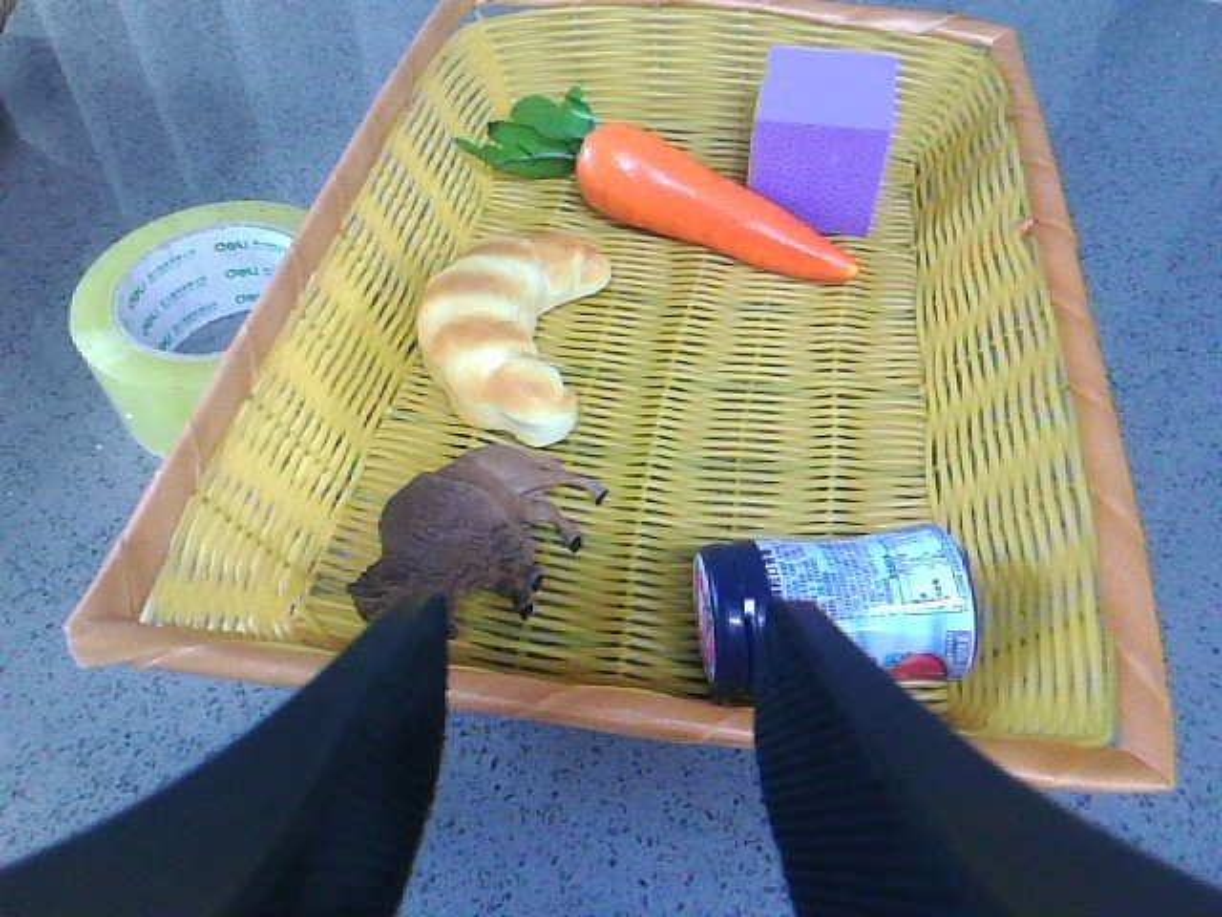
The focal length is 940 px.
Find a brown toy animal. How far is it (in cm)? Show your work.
Pixel: (455, 526)
Edges: (386, 505), (540, 576)
Size in pixels = √((540 - 386)² + (576 - 505)²) = 170 px
Actual size ≈ 5.9 cm
Distance = focal length × actual size / size in pixels = 940 × 5.9 / 170 = 32.6 cm
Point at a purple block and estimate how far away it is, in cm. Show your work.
Pixel: (825, 109)
Edges: (810, 222), (834, 50)
Size in pixels = √((834 - 810)² + (222 - 50)²) = 174 px
Actual size ≈ 7.9 cm
Distance = focal length × actual size / size in pixels = 940 × 7.9 / 174 = 42.7 cm
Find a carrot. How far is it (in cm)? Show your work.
Pixel: (638, 180)
Edges: (511, 117), (857, 267)
Size in pixels = √((857 - 511)² + (267 - 117)²) = 377 px
Actual size ≈ 18.0 cm
Distance = focal length × actual size / size in pixels = 940 × 18.0 / 377 = 44.9 cm
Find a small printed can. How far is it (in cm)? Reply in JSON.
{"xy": [898, 591], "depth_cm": 28.2}
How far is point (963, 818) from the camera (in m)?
0.07
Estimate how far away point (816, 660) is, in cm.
9.5
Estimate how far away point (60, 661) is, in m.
0.33
